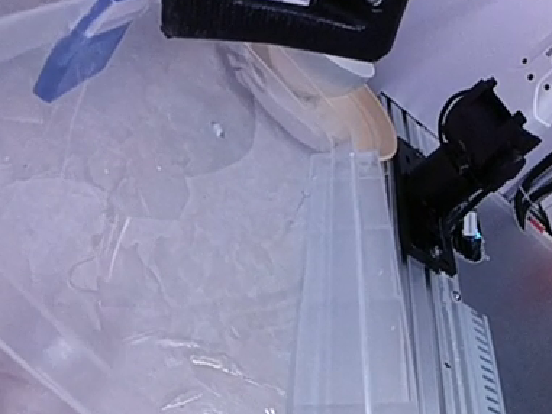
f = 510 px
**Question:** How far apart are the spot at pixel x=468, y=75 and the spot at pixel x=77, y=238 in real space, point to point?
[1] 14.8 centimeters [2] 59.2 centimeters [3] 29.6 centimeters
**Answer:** 2

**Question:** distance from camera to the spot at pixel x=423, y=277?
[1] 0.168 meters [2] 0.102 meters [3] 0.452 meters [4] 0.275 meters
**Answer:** 3

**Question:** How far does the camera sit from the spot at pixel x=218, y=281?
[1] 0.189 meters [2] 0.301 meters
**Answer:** 2

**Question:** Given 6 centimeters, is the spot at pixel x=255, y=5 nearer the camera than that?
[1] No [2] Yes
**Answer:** 1

